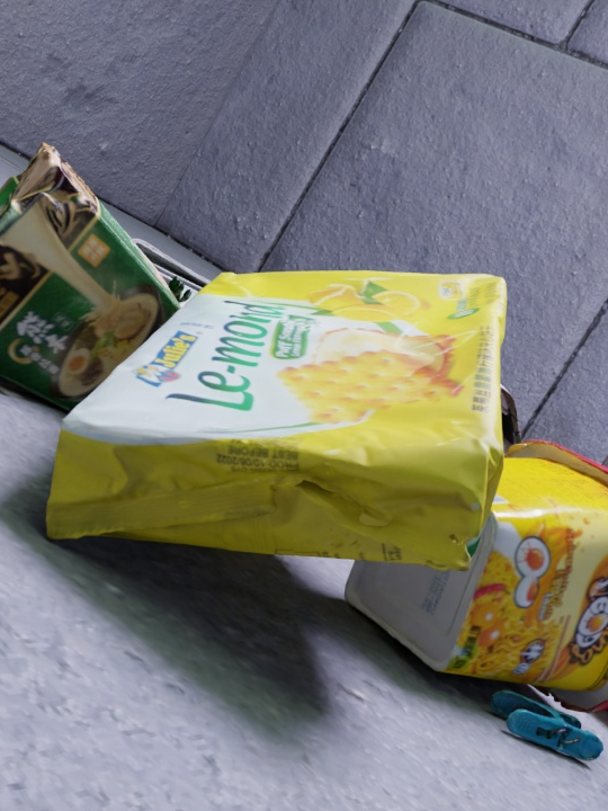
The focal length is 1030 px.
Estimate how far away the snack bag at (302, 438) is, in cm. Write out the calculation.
Edges: (61, 424), (503, 458)
True span ≈ 19.2 cm
Apparent span = √((503 − 61)² + (458 − 424)²) = 443 px
Depth = focal length × true span / apparent span = 1030 × 19.2 / 443 = 44.6 cm
